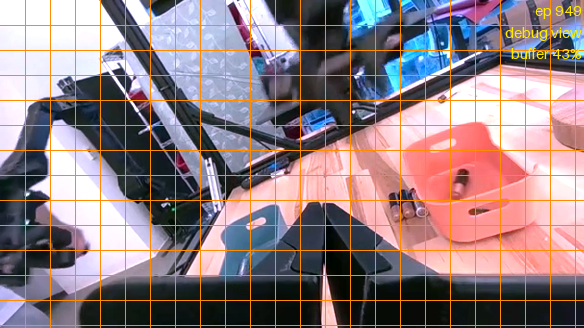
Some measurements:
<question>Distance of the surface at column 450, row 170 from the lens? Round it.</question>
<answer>0.39 m.</answer>
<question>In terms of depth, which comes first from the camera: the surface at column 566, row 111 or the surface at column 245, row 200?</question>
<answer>The surface at column 566, row 111.</answer>
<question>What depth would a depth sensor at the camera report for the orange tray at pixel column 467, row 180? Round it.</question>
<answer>0.37 m.</answer>
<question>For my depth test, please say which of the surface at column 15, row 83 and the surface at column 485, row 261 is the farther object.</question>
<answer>The surface at column 15, row 83.</answer>
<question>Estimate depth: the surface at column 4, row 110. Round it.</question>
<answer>2.18 m.</answer>
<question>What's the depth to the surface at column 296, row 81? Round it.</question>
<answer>0.36 m.</answer>
